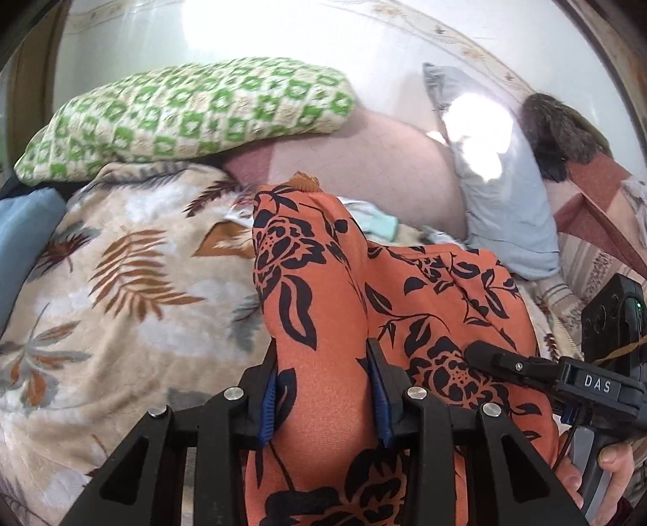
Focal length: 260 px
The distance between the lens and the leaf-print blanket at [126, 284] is 233 mm.
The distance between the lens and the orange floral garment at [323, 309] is 107 mm.
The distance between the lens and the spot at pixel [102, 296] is 211 mm.
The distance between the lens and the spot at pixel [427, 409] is 69 mm.
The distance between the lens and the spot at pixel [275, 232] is 153 mm.
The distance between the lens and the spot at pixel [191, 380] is 194 mm.
